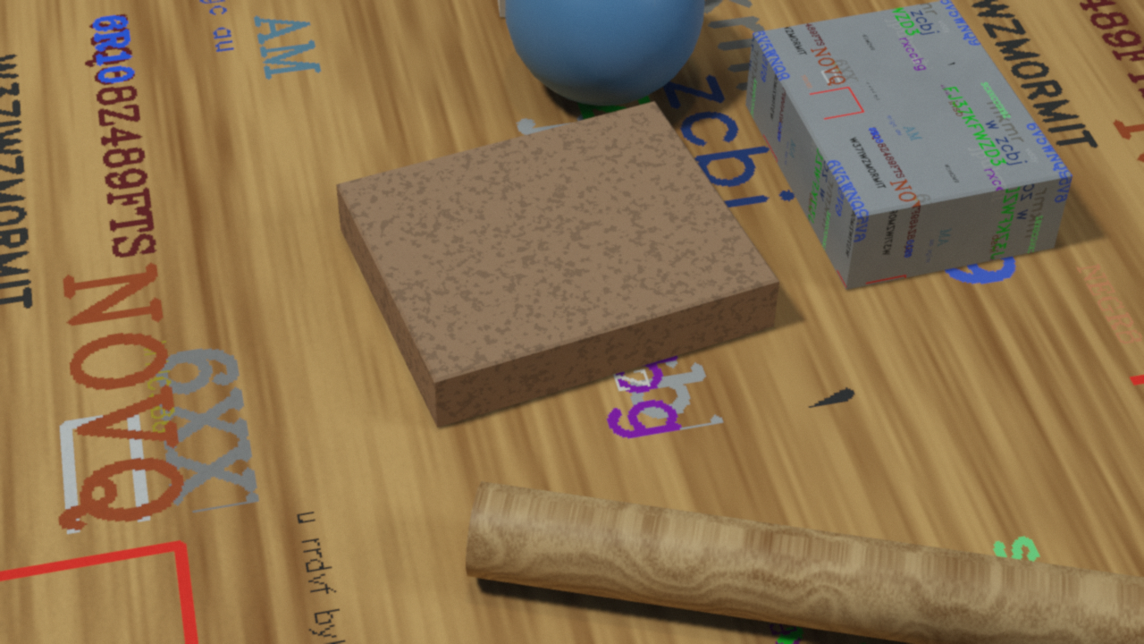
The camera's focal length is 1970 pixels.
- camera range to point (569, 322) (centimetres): 54.8
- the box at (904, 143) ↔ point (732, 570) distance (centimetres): 16.4
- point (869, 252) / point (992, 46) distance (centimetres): 13.1
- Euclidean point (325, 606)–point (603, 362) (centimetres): 10.8
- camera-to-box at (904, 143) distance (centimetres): 58.7
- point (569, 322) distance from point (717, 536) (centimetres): 8.7
